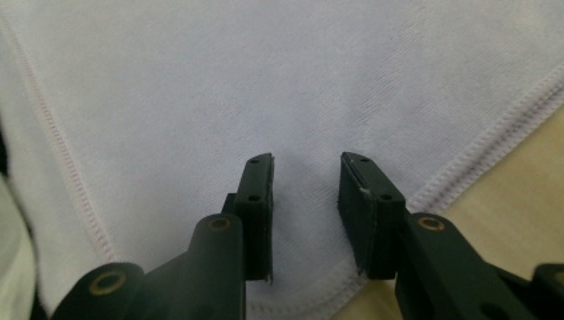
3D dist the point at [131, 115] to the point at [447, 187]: 18cm
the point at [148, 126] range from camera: 18cm
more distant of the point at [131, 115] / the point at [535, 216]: the point at [131, 115]
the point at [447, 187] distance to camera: 10cm
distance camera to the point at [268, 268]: 8cm
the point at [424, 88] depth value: 14cm
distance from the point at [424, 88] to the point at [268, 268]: 11cm
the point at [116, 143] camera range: 18cm
